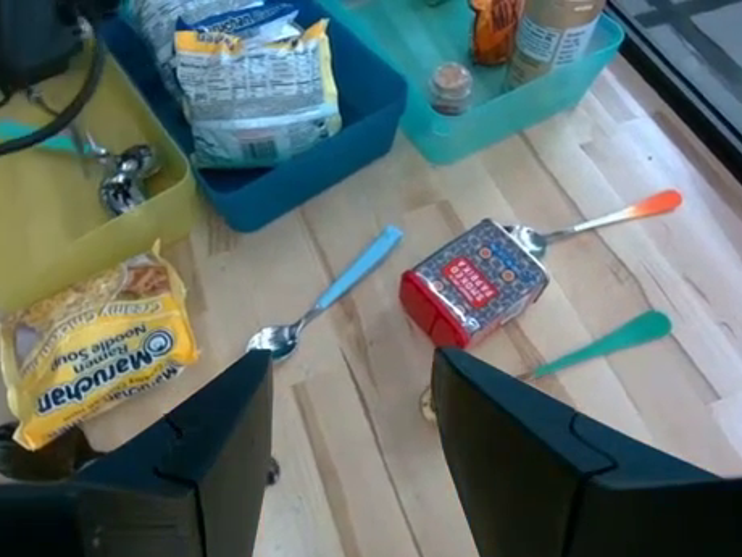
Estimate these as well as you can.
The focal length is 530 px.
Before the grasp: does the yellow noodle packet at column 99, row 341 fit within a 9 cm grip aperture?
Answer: No.
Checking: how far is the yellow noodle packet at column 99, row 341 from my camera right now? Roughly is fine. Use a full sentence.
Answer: The image puts the yellow noodle packet at column 99, row 341 at a depth of 36 cm.
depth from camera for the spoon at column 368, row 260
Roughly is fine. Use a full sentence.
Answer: The z-distance from the camera to the spoon at column 368, row 260 is 41 cm.
